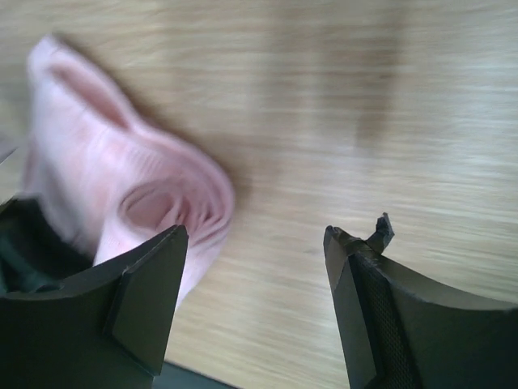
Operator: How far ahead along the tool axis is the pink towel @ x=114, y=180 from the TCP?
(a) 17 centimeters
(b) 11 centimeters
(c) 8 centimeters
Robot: (c) 8 centimeters
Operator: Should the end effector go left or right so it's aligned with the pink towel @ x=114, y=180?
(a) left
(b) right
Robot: (a) left
